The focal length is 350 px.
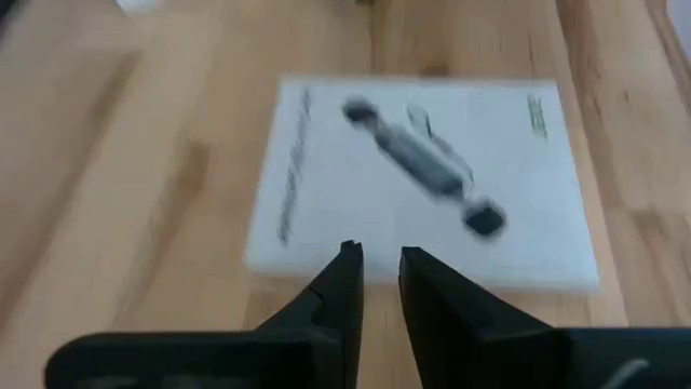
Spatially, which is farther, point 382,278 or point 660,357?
point 382,278

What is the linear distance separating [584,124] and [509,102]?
33mm

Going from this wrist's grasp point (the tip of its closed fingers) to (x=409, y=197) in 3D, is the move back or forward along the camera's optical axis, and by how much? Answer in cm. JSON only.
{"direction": "forward", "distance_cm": 3.1}

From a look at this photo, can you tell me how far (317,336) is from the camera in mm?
36

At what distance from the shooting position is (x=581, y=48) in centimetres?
17.0

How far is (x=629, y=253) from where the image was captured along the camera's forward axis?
4.94 inches

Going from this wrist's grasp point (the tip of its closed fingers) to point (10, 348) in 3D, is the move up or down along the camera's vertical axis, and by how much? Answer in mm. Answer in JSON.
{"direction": "down", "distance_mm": 36}

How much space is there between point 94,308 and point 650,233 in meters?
0.209

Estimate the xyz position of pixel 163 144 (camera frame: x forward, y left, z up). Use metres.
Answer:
(0.161, 0.088, 0.025)

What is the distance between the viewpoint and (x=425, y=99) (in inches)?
6.36

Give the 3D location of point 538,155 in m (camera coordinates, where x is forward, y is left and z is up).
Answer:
(0.145, -0.077, 0.018)

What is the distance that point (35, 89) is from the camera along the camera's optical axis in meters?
0.182

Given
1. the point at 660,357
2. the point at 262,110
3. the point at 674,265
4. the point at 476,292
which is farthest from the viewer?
the point at 262,110

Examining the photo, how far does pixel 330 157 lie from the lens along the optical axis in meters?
0.151

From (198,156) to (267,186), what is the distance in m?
0.038

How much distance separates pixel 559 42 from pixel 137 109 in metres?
0.212

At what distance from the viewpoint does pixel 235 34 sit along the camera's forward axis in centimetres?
19.1

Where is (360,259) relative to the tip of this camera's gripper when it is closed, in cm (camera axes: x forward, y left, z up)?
(-1.7, 0.9, 0.2)

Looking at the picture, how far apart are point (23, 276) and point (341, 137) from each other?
5.48 inches

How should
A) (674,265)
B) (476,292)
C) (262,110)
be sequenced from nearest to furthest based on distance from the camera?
(476,292)
(674,265)
(262,110)

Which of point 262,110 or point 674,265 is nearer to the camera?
point 674,265

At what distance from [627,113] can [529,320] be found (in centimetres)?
14.1

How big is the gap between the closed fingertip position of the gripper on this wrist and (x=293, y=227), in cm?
4.5

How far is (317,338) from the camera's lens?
0.119 ft

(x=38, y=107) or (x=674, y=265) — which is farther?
(x=38, y=107)

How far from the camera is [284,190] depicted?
0.145 m

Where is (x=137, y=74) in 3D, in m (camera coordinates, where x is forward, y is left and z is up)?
(0.182, 0.113, 0.065)
